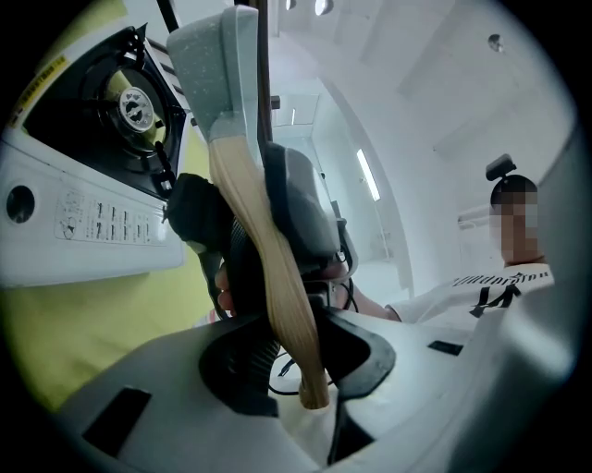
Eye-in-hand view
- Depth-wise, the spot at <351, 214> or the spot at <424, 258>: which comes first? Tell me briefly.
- It looks like the spot at <424, 258> is nearer.
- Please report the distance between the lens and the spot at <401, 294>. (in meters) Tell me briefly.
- I'd say 1.24 m.
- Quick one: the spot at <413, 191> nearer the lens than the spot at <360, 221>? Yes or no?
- yes
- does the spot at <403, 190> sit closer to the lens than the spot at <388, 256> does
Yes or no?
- yes
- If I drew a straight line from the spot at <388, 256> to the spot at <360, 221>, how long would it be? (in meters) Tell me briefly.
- 1.10 m
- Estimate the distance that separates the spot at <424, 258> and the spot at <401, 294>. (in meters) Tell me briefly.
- Close to 0.49 m.
